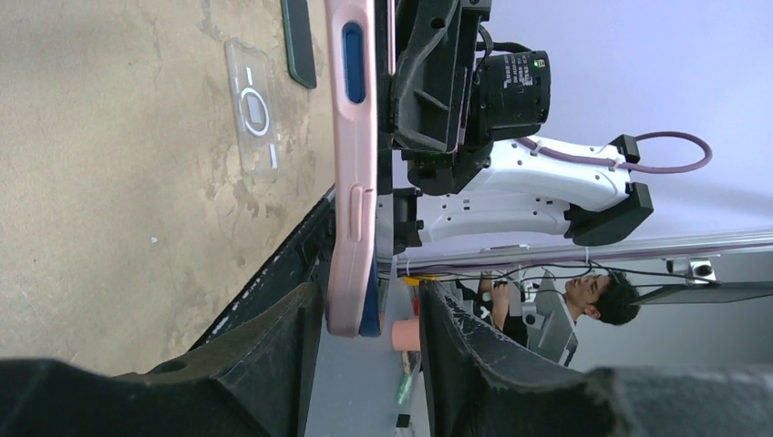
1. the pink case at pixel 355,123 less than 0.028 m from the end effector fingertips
no
